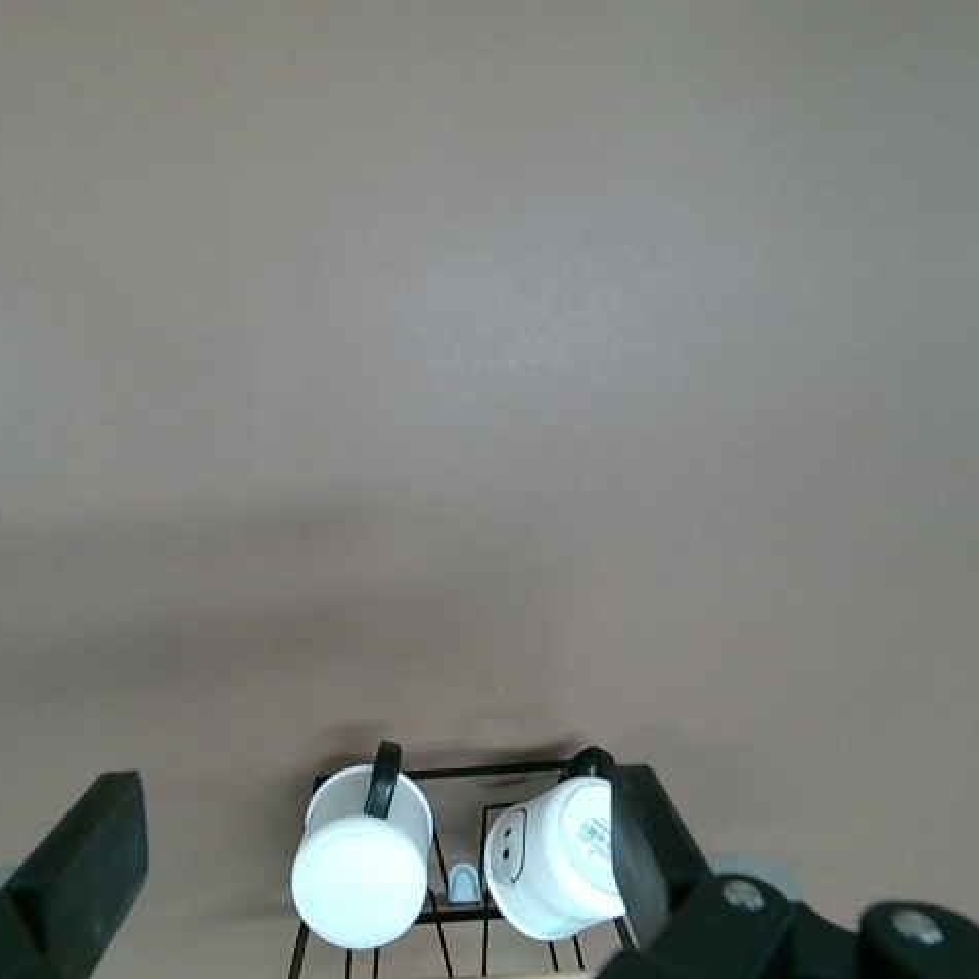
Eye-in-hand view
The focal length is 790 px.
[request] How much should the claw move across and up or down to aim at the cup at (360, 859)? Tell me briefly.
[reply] Shift 32 mm left and 210 mm down.
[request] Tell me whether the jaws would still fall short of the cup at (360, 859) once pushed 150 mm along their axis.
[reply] yes
